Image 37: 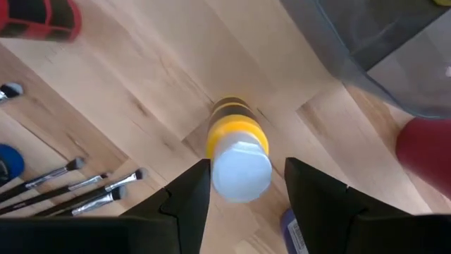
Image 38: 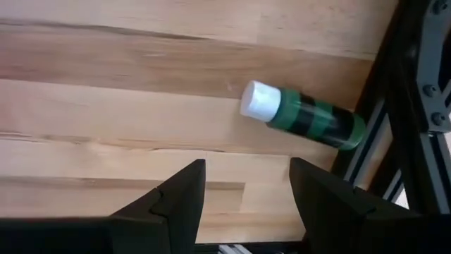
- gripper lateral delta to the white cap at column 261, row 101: right: 12 millimeters
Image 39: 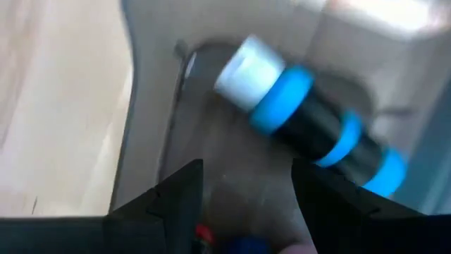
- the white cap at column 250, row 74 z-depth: 100 millimeters
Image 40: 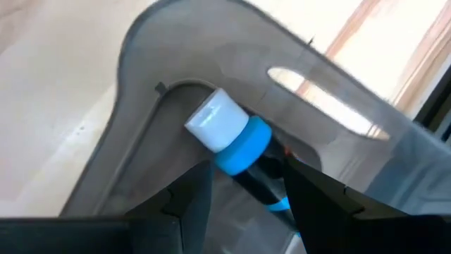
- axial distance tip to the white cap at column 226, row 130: 10 millimeters
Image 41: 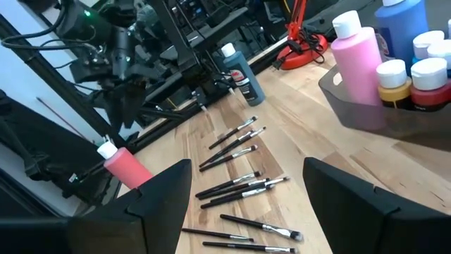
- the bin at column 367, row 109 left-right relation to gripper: right
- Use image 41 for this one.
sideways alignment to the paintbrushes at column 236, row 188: left: 1 millimeter
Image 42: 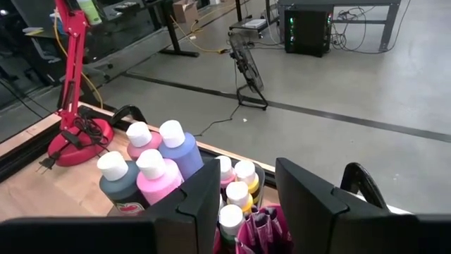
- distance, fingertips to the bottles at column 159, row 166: 171 millimeters
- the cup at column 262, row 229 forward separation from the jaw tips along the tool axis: 77 millimeters
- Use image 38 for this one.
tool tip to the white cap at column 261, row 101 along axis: 72 millimeters
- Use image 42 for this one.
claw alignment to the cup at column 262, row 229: right: 21 millimeters and down: 116 millimeters
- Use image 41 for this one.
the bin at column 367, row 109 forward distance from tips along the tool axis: 204 millimeters
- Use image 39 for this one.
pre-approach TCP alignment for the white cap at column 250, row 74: left: 2 millimeters and up: 42 millimeters
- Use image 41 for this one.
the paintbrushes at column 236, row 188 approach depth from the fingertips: 231 millimeters
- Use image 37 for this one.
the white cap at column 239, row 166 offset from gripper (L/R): left: 6 millimeters
